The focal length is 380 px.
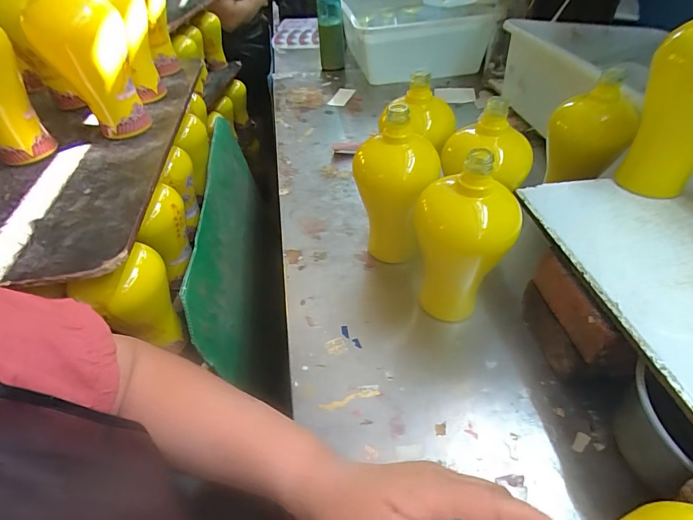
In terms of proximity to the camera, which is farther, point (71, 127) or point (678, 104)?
point (71, 127)

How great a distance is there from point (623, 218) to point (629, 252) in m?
0.052

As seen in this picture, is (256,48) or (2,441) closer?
(2,441)

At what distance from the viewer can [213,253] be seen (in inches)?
24.13

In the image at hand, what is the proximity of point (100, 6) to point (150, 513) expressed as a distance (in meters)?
0.503

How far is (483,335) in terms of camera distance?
0.462 m

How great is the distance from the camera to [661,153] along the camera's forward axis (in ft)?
1.405

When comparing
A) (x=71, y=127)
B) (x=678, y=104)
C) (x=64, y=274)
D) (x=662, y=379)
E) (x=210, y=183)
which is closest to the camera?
(x=662, y=379)

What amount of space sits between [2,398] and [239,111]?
49.76 inches

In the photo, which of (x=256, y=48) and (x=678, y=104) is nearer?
(x=678, y=104)

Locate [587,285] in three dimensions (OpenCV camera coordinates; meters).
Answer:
(0.226, 0.024, 0.359)

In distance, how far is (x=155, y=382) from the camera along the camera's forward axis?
31.6cm

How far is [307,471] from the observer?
0.870 ft

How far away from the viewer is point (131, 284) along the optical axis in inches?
17.85

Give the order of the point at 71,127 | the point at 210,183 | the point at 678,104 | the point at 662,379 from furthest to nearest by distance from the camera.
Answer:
the point at 210,183
the point at 71,127
the point at 678,104
the point at 662,379

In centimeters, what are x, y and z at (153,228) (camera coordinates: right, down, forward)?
(-27.4, -4.5, 54.5)

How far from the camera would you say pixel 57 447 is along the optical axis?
0.706 ft

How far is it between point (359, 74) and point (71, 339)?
0.903m

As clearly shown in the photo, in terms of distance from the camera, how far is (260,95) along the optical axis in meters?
1.272

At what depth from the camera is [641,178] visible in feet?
1.482

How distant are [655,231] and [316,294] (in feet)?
1.274

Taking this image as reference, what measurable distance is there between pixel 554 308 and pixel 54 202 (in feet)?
1.862

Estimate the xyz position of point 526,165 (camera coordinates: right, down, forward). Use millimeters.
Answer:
(214, -112, 455)
